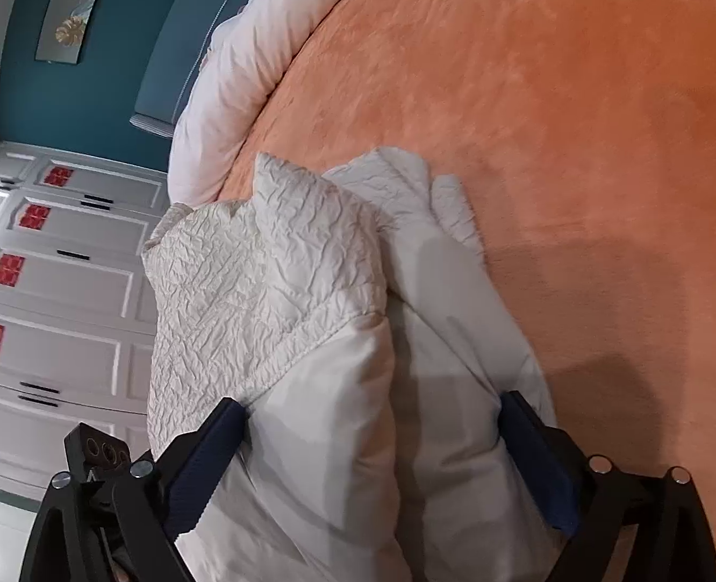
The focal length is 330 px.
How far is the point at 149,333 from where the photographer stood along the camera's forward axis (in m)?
1.332

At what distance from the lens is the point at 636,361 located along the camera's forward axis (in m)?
0.078

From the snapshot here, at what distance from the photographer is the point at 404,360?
108 millimetres

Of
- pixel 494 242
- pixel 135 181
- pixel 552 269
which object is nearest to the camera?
pixel 552 269

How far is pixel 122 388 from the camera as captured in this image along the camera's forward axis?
1.125 metres

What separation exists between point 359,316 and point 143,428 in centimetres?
146.7

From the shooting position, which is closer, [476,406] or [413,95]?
[476,406]

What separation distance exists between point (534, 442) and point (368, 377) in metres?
0.050

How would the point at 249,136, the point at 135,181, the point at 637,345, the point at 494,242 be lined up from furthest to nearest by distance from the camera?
1. the point at 135,181
2. the point at 249,136
3. the point at 494,242
4. the point at 637,345

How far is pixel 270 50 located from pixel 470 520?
2.590 ft

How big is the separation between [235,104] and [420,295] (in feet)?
2.587

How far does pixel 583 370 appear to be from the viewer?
93 mm

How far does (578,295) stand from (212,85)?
845 mm

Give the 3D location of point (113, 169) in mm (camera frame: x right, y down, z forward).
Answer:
(-1603, -813, 1644)

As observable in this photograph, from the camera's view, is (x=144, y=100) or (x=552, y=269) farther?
(x=144, y=100)

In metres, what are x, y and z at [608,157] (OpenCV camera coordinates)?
(0.096, -0.053, 0.094)

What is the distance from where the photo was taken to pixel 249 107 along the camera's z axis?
69.7cm

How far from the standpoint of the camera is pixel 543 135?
12.0 centimetres

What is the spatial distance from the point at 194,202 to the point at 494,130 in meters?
0.987

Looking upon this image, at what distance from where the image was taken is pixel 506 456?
9.1 cm

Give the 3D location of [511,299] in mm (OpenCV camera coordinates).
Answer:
(62, 3, 124)

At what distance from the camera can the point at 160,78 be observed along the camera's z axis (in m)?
1.210
